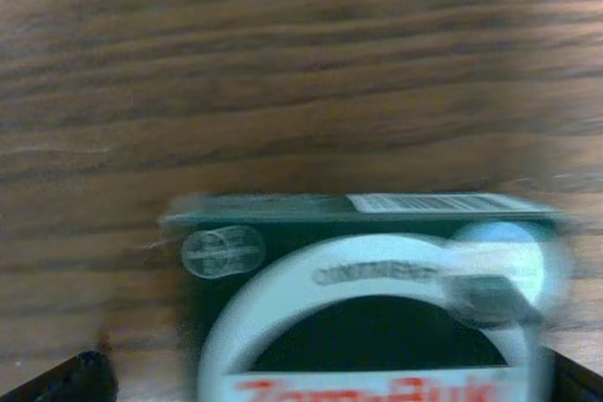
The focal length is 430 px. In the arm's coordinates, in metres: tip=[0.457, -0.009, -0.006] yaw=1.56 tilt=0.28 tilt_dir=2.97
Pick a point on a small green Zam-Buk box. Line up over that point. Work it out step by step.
Small green Zam-Buk box: pixel (376, 297)
Where the gripper would land: (303, 372)
Gap right in the image ≈ 0.010 m
Gap up in the image ≈ 0.026 m
Image right, in the arm's axes = (cos(yaw), sin(yaw)) = (cos(1.56), sin(1.56)) = (0.011, 1.000)
Image up, in the arm's axes = (-sin(yaw), cos(yaw)) = (-1.000, 0.011)
Move = gap right × image right + gap up × image up = 0.010 × (0.011, 1.000) + 0.026 × (-1.000, 0.011) = (-0.026, 0.010) m
Goal = tip + move = (0.457, -0.009) + (-0.026, 0.010) = (0.431, 0.001) m
Length of the move = √((-0.026)² + 0.010²) = 0.028 m
Lined up before the move (within 0.02 m)? 0.028 ≥ 0.02, so no
